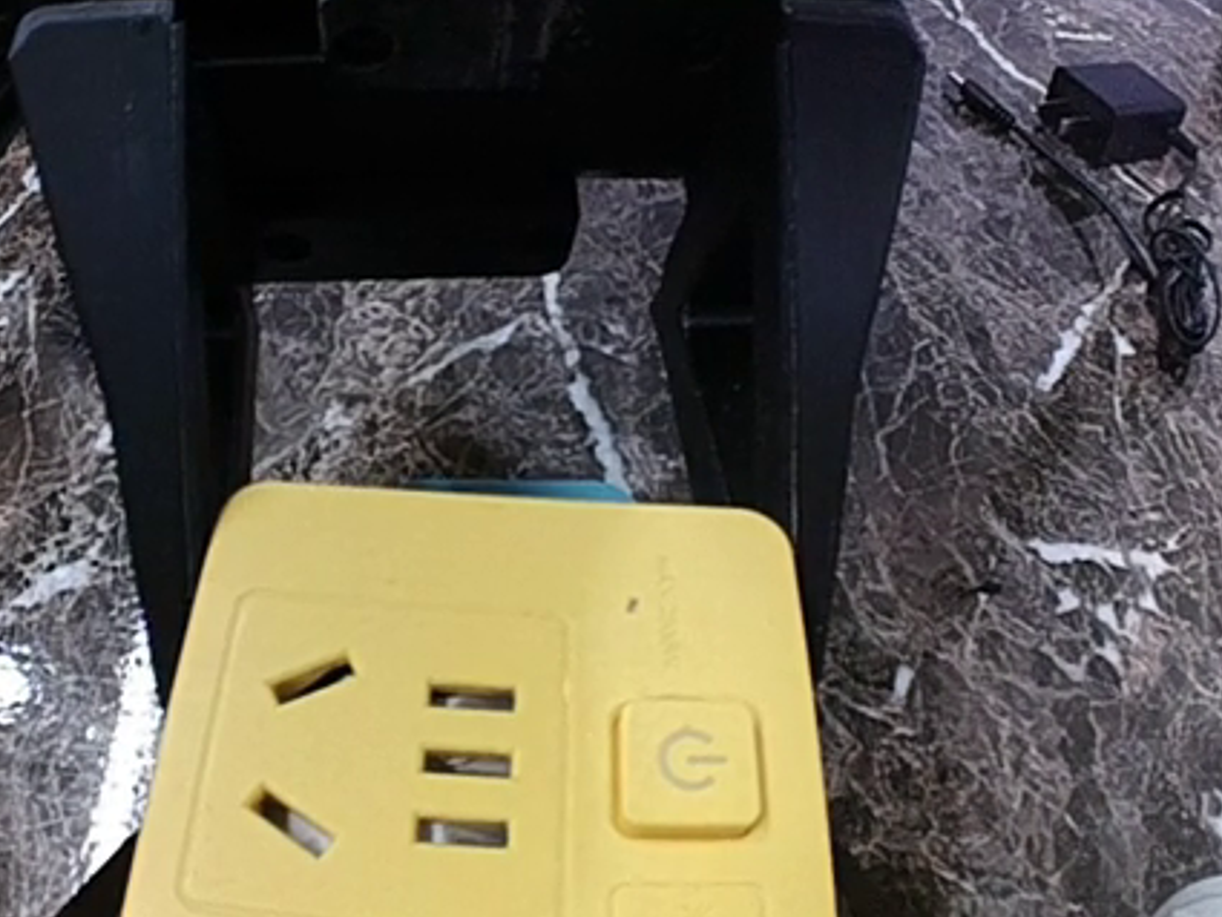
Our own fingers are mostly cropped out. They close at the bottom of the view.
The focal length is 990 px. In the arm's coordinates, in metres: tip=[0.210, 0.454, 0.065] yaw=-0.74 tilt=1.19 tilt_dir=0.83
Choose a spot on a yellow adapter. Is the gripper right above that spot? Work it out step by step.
Yellow adapter: pixel (490, 806)
Going straight down, the gripper lands at: (476, 880)
Error right in the image: about 0.001 m
Error up in the image: about 0.000 m
Image right, in the arm's axes = (cos(yaw), sin(yaw)) = (cos(-0.74), sin(-0.74)) = (0.738, -0.674)
Image up, in the arm's axes = (-sin(yaw), cos(yaw)) = (0.674, 0.738)
Move = error right * image right + error up * image up = 0.001 * (0.738, -0.674) + 0.000 * (0.674, 0.738) = (0.001, -0.001) m
New position = tip + move = (0.210, 0.454) + (0.001, -0.001) = (0.211, 0.453) m
Distance to move = sqrt(0.001^2 + (-0.001)^2) = 0.001 m
Lined up (within 0.02 m)? 0.001 < 0.02, so yes
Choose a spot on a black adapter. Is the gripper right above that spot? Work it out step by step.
Black adapter: pixel (1117, 116)
Going straight down, the gripper lands at: (476, 880)
Error right in the image: about 0.229 m
Error up in the image: about 0.244 m
Image right, in the arm's axes = (cos(yaw), sin(yaw)) = (cos(-0.74), sin(-0.74)) = (0.738, -0.674)
Image up, in the arm's axes = (-sin(yaw), cos(yaw)) = (0.674, 0.738)
Move = error right * image right + error up * image up = 0.229 * (0.738, -0.674) + 0.244 * (0.674, 0.738) = (0.333, 0.026) m
New position = tip + move = (0.210, 0.454) + (0.333, 0.026) = (0.543, 0.480) m
Distance to move = sqrt(0.333^2 + 0.026^2) = 0.334 m
Lined up (within 0.02 m)? 0.334 >= 0.02, so no
